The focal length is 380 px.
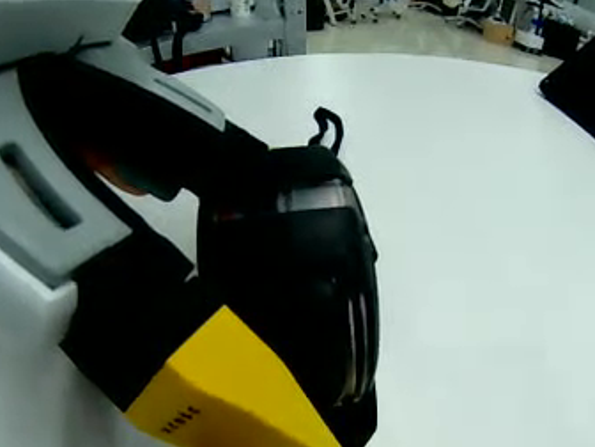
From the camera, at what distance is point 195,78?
1.358ft

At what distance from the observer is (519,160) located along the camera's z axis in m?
0.261

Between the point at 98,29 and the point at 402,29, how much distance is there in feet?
14.529

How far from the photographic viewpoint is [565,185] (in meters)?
0.239

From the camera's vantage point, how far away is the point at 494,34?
3718 millimetres

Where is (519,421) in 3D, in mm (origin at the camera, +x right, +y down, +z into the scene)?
(90, 75, 116)

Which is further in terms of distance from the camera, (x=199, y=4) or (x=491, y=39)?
(x=491, y=39)

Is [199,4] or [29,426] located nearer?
[29,426]

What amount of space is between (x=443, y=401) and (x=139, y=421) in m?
0.114

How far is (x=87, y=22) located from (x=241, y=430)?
12.3 centimetres

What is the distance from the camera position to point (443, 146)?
0.271m

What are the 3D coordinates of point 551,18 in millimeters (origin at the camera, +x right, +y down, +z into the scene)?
(3090, -2787, 3436)

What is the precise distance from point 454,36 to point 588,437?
15.076 feet

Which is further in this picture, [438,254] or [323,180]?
[438,254]

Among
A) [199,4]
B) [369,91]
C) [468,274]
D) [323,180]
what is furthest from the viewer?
[199,4]

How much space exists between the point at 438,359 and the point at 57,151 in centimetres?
15.1

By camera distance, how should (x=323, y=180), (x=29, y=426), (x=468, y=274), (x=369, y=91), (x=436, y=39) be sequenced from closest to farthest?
1. (x=323, y=180)
2. (x=29, y=426)
3. (x=468, y=274)
4. (x=369, y=91)
5. (x=436, y=39)

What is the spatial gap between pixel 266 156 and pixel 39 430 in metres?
0.149

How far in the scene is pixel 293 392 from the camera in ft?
0.235

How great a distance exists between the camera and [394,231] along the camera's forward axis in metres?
0.199

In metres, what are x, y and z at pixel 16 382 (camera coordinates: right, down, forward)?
(-0.141, 0.070, 0.136)

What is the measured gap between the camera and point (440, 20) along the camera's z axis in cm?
435.4

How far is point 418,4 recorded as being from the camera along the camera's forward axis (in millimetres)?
4403
